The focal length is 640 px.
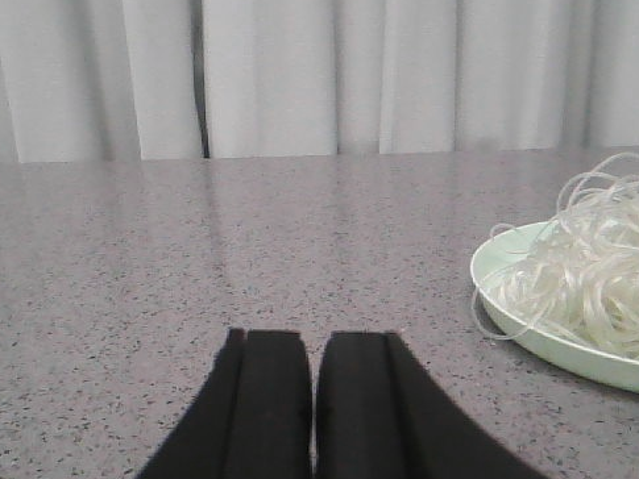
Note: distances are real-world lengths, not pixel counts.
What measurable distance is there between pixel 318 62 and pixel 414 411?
0.640 m

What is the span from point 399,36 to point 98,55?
0.328 metres

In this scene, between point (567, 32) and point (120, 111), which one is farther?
point (120, 111)

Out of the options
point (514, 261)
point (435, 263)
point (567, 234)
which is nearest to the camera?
point (567, 234)

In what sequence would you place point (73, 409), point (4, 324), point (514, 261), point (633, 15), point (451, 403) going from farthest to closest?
point (633, 15) → point (514, 261) → point (4, 324) → point (73, 409) → point (451, 403)

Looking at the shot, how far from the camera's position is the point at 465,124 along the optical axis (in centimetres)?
72.3

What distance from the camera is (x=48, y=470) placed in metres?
0.250

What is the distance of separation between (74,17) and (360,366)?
0.690m

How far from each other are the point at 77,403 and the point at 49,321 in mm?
94

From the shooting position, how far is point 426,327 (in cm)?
34.4

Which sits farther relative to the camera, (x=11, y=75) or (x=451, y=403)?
(x=11, y=75)

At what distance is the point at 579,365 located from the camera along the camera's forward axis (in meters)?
0.288

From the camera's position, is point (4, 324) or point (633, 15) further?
point (633, 15)

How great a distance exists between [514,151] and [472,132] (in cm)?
5.2

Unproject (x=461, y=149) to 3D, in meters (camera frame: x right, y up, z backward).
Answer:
(0.161, 0.102, -0.730)

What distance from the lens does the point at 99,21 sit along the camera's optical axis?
69.0cm

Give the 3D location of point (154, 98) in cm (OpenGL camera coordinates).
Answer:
(-18.0, 15.5, -70.6)

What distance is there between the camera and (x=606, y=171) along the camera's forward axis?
24.31 inches

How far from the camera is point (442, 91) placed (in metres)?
0.693

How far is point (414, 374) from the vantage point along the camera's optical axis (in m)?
0.099

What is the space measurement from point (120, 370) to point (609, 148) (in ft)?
1.912

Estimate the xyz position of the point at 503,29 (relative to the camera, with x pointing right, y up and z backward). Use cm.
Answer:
(19.5, 22.2, -68.2)

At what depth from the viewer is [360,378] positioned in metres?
0.101
